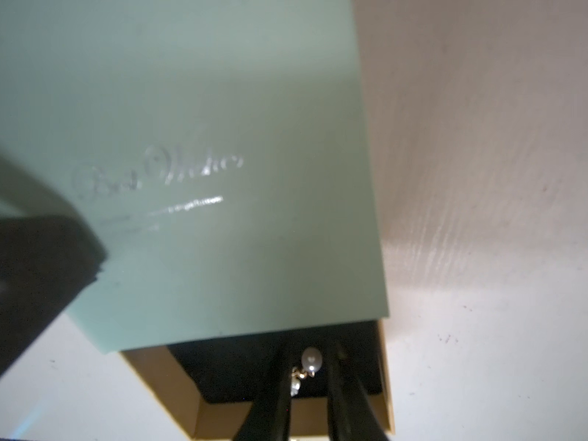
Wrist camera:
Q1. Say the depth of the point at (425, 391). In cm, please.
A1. around 13.5 cm

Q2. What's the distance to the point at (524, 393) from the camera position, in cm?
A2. around 13.1 cm

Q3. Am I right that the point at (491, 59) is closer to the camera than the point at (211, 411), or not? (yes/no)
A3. yes

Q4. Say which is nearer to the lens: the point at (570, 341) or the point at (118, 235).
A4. the point at (118, 235)

